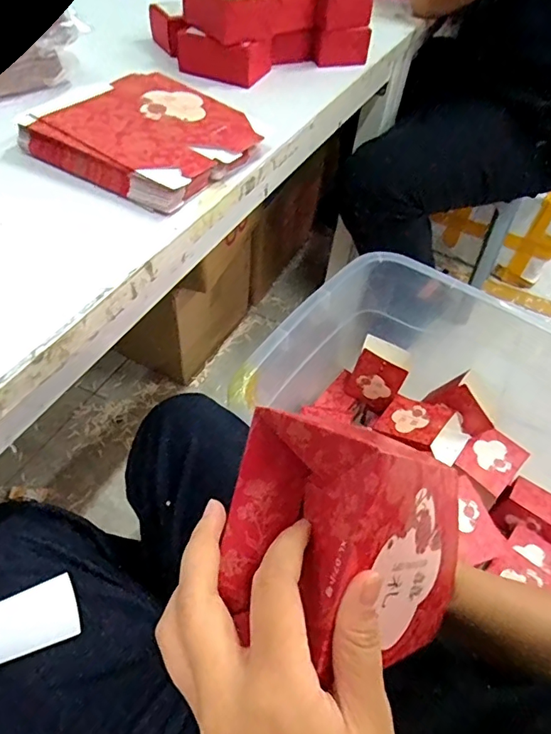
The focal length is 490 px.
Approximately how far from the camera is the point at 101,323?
39.2cm

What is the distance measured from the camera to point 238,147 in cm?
48.8

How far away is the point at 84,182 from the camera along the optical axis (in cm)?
47.2

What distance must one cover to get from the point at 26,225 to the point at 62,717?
1.288 feet

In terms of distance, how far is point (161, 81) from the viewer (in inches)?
21.61

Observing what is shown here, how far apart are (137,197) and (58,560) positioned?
351 millimetres

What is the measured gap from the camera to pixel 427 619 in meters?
0.257

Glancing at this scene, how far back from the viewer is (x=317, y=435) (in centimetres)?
20.6

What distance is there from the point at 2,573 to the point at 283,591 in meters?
0.380

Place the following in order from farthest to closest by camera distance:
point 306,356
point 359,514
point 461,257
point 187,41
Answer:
point 461,257
point 306,356
point 187,41
point 359,514

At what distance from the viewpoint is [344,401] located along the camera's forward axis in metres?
1.038

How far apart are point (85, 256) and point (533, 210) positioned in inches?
49.86

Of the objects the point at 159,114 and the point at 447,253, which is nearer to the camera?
the point at 159,114

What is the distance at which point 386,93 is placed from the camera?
89.8 cm

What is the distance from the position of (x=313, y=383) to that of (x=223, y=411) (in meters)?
0.500

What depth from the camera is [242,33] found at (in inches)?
23.76

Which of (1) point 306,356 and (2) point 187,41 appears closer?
(2) point 187,41

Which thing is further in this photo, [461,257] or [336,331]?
[461,257]

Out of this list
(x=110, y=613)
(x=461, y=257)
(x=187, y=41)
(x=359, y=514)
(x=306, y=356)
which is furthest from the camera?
(x=461, y=257)

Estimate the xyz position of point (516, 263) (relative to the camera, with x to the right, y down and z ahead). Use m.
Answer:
(0.723, -0.309, 1.462)

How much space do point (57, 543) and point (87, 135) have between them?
402mm

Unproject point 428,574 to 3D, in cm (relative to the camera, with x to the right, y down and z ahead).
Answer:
(7.7, 10.4, 24.5)

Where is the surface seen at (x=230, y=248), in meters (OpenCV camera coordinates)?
(-0.096, -0.250, 1.026)
